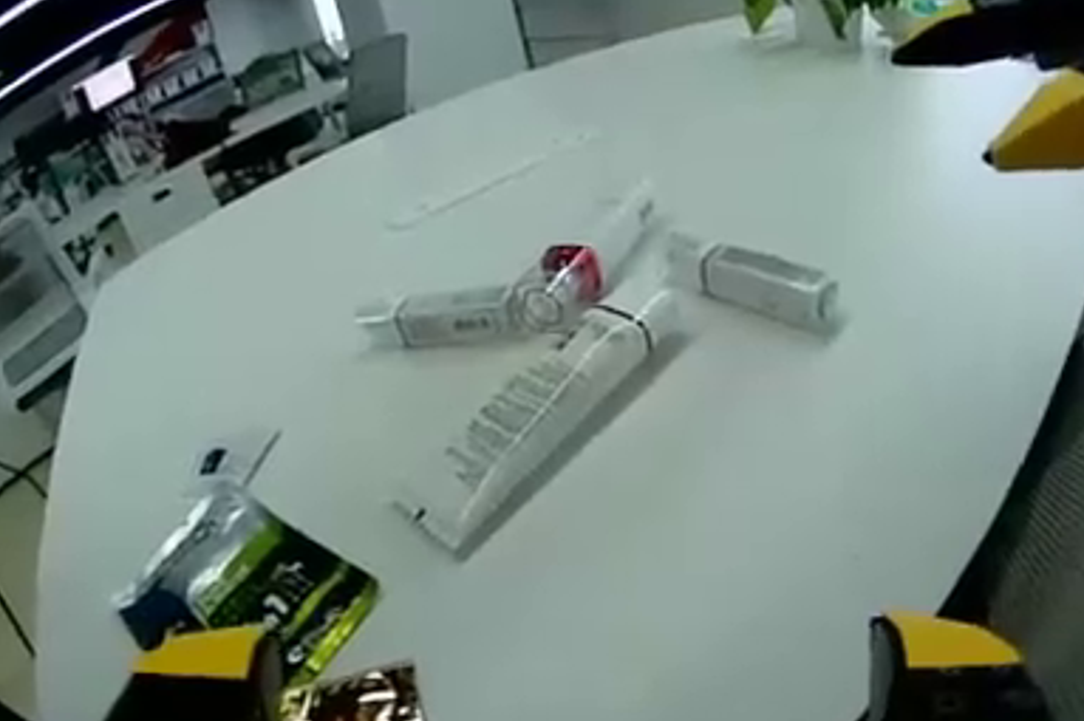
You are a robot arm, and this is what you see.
**Question:** need width of the short white tube at [547, 400]
[cm]
**Answer:** 4.1 cm.

**Question:** From the camera, how far is the short white tube at [547, 400], in cm?
**Answer:** 29.8 cm.

**Question:** In the real world, how long is the short white tube at [547, 400], in cm?
**Answer:** 15.6 cm.

